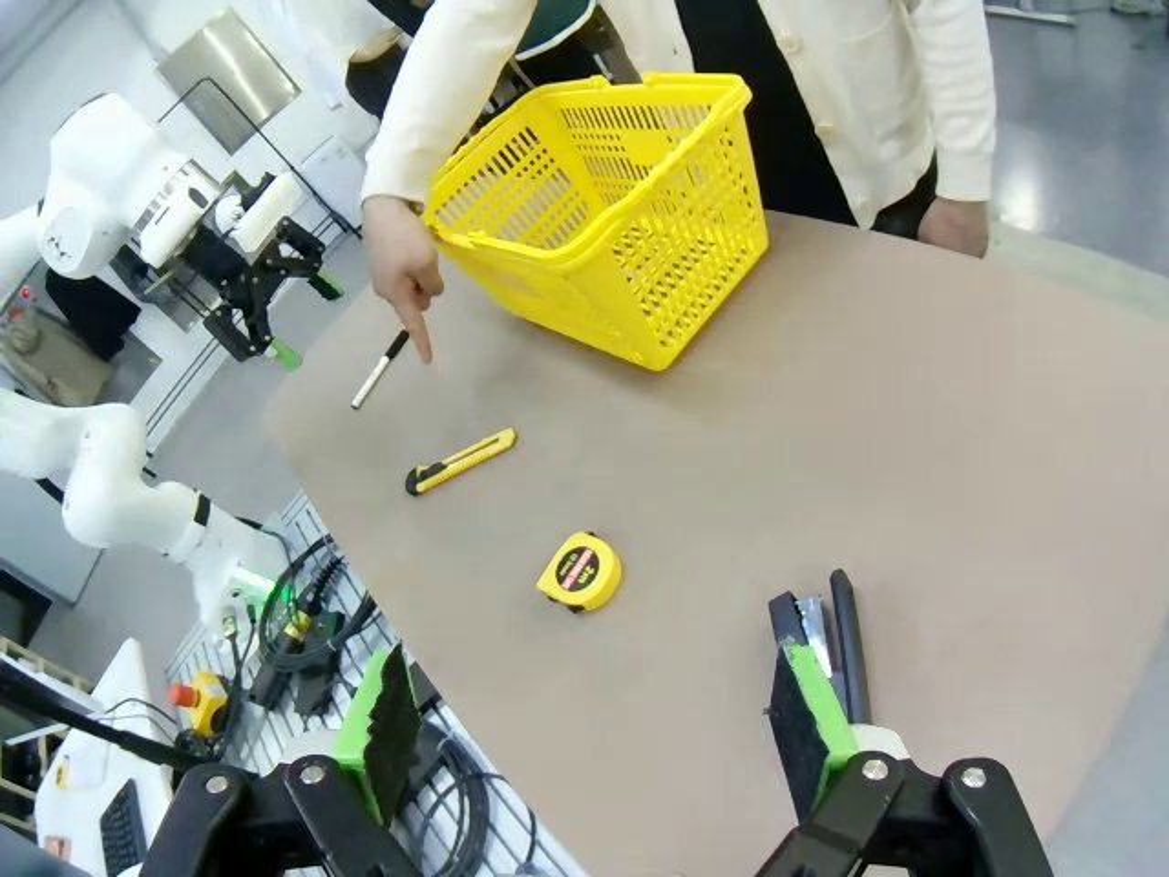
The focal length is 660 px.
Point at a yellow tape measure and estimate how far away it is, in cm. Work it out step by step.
Pixel: (581, 576)
Edge pixels: (565, 603), (605, 542)
Size in pixels = √((605 - 565)² + (603 - 542)²) = 73 px
Actual size ≈ 5.7 cm
Distance from the camera = focal length · actual size / size in pixels = 660 · 5.7 / 73 = 51.5 cm
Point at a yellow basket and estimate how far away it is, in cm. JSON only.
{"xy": [587, 163], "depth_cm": 77.6}
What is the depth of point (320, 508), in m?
0.80
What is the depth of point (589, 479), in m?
0.60
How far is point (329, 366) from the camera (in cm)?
101.2
